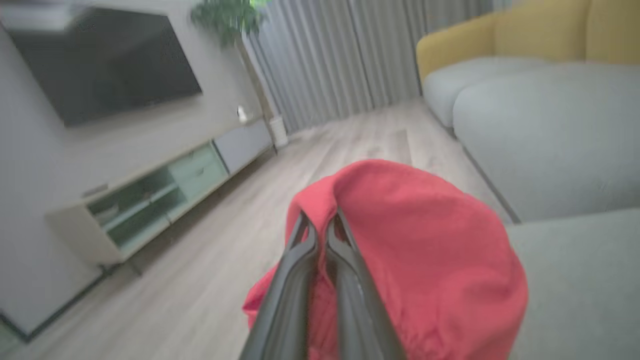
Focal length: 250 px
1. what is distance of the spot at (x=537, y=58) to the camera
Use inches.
Close to 56.7 in.
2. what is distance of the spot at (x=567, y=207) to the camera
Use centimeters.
Looks like 46.7 cm.
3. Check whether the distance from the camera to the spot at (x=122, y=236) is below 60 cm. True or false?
false
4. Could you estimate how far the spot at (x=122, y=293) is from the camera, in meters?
The spot at (x=122, y=293) sits about 1.241 m away.
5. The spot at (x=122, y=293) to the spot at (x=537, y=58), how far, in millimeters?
I'd say 2749 mm.
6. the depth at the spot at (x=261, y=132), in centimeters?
It's about 264.2 cm away.
